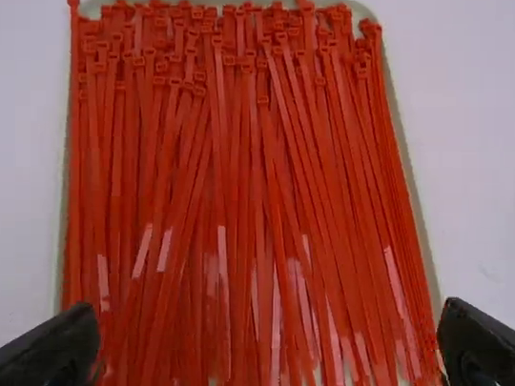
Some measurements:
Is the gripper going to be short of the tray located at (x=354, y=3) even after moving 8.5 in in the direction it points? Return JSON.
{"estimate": true}

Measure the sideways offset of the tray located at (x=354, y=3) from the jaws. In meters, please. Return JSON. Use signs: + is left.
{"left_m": -0.080}

